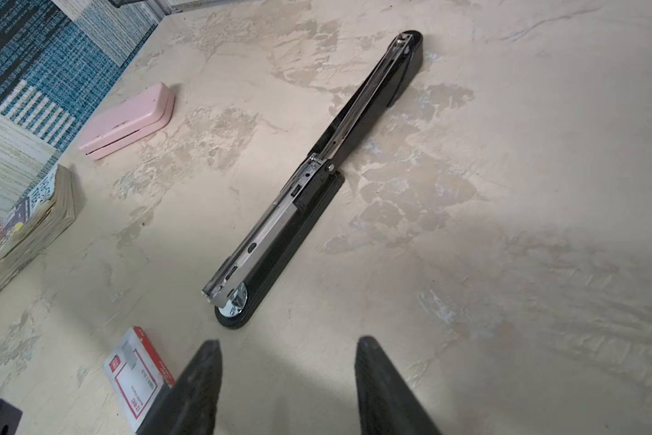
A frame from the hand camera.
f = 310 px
estimated width of the black stapler = 3.9 centimetres
estimated 3D distance, the black stapler seen at column 283, row 237 to the white-and-red staple box seen at column 139, row 376 = 16.0 centimetres
